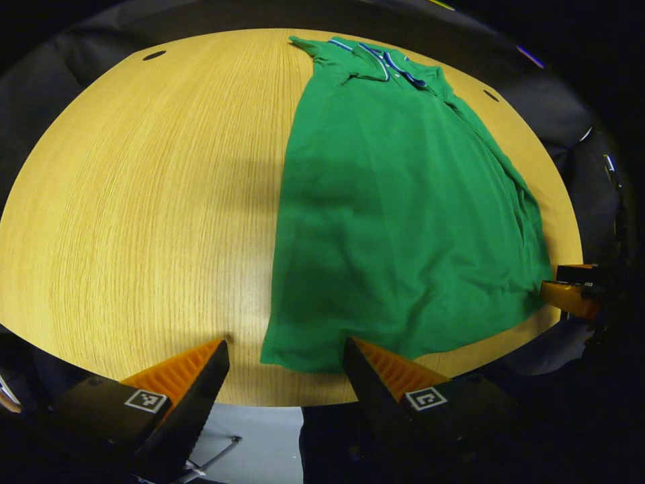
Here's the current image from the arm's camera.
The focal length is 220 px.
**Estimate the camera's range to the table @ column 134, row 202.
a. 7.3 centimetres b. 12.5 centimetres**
b.

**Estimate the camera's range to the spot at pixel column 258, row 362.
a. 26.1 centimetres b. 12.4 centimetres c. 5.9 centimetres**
b.

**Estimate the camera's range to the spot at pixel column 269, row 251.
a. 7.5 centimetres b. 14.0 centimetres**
b.

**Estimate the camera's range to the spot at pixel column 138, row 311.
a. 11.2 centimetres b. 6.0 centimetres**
a.

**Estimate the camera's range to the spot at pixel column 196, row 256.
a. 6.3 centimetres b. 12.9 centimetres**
b.

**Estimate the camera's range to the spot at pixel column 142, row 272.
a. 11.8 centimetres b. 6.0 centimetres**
a.

